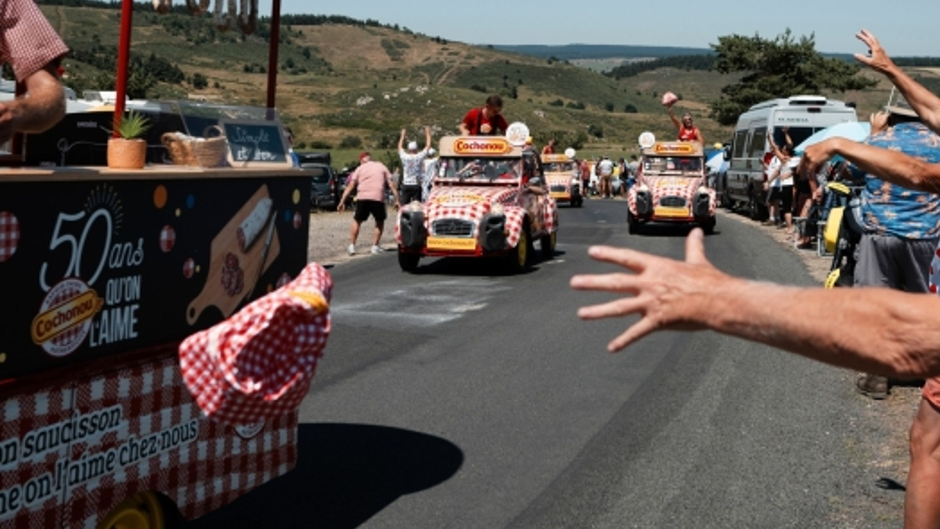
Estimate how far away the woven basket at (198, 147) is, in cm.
419.9
